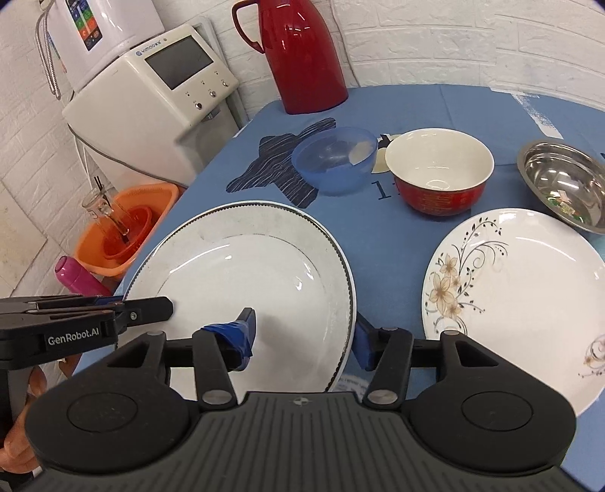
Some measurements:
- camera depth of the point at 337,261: 14.6 centimetres.
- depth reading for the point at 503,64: 37.2 centimetres.
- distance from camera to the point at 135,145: 56.3 centimetres.
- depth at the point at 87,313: 11.3 centimetres.
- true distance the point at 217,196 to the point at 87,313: 30.5 centimetres.
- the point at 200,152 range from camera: 60.7 centimetres.
